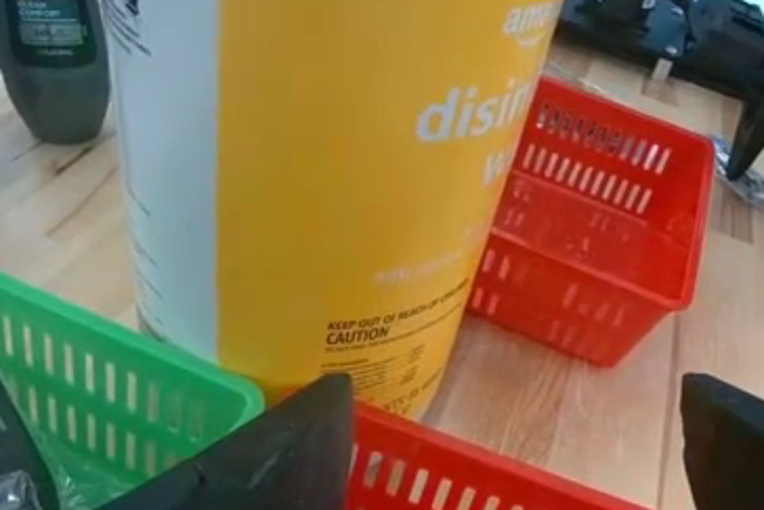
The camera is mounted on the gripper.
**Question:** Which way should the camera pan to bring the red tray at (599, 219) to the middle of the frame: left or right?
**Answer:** Right.

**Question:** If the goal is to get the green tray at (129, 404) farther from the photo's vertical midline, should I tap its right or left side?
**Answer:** Right.

